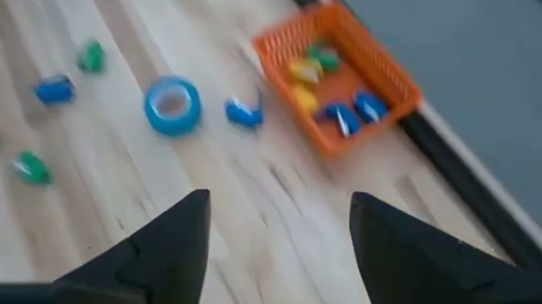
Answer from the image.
- the surface at [505, 1] camera distance: 165.6 cm
- the surface at [307, 28] depth estimate: 43.9 cm
- est. distance the surface at [540, 82] to the surface at [505, 1]: 39.7 cm
- viewer distance to the surface at [383, 167]: 42.0 cm
- the surface at [55, 263] depth value: 36.7 cm
- the surface at [7, 66] depth (from camera): 45.5 cm
- the surface at [540, 82] z-depth: 149.9 cm
- the surface at [535, 138] z-depth: 140.4 cm
